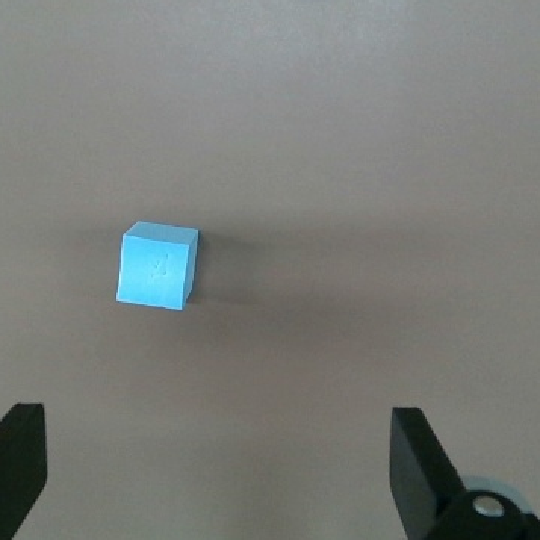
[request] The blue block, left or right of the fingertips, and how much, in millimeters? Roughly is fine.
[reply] About 78 millimeters left.
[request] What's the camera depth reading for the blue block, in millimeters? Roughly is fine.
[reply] I'd estimate 510 millimeters.
